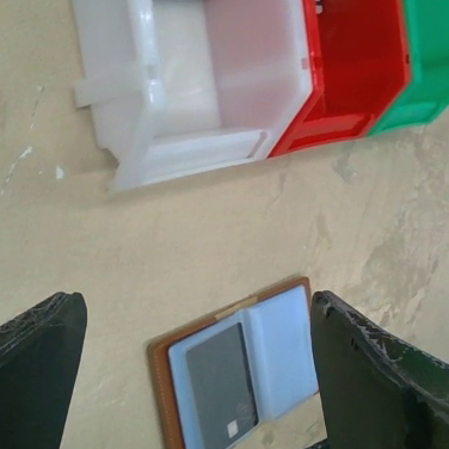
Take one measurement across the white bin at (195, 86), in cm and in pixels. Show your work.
True size ≈ 13.1 cm
Opposite edges: (82, 57), (303, 19)
Apparent size = √((303 - 82)² + (57 - 19)²) = 224 px
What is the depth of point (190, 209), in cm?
35.4
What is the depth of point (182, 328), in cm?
35.3
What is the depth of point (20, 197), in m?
0.278
